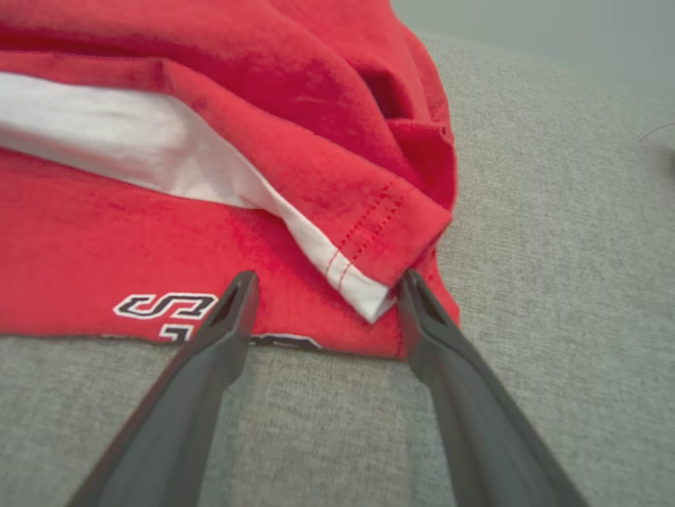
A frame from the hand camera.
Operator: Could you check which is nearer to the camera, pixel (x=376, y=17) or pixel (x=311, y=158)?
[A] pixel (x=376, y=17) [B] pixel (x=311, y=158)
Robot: [B] pixel (x=311, y=158)
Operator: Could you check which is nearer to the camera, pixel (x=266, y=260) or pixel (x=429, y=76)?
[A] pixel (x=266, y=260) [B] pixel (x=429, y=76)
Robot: [A] pixel (x=266, y=260)
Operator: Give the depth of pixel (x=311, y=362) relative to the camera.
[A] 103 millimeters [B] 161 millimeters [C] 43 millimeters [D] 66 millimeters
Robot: [A] 103 millimeters
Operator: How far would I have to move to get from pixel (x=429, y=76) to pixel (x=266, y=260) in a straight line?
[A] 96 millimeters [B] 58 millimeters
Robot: [A] 96 millimeters
